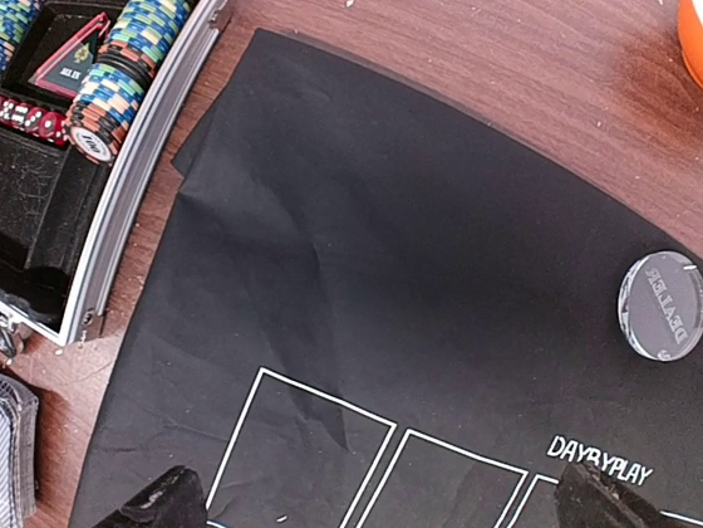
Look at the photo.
* **the spot at (510, 47) distance from viewpoint (cm):** 21
* **viewer distance to the spot at (599, 10) (cm):** 21
* **camera-to-spot at (55, 187) distance (cm):** 20
* **the spot at (426, 409) to the spot at (352, 184) dist (cm):** 11
